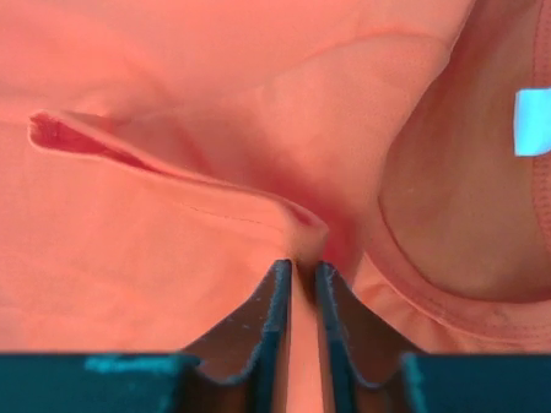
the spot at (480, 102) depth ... 19 centimeters
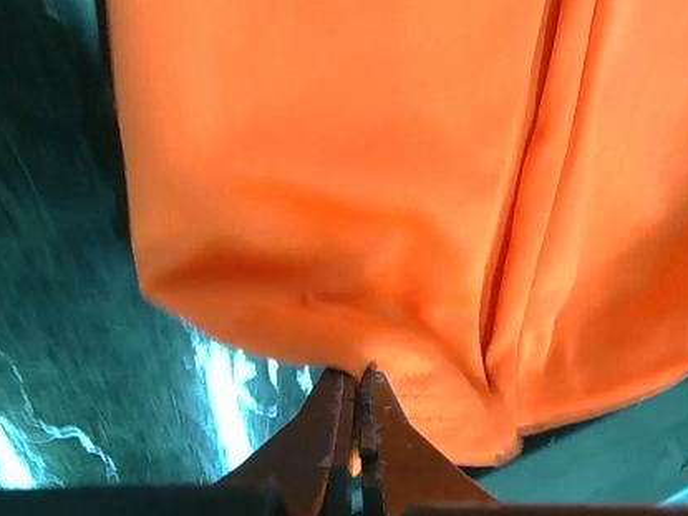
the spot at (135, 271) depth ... 16 centimeters
